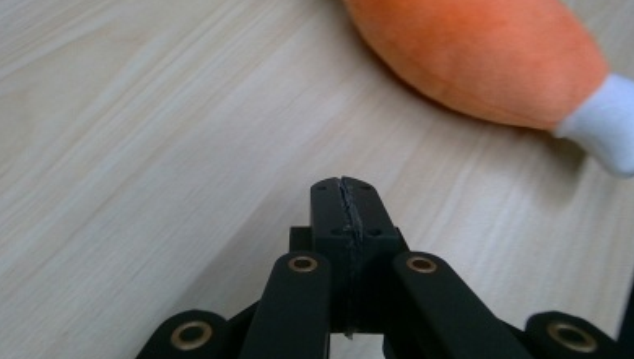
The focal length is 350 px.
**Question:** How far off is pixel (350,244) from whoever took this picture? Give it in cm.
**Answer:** 8.0

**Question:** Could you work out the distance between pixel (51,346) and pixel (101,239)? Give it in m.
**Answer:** 0.038

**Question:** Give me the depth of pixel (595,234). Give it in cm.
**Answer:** 16.1

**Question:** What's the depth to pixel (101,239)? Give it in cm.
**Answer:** 13.1

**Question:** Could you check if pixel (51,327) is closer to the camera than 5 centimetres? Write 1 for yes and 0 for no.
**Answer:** 0

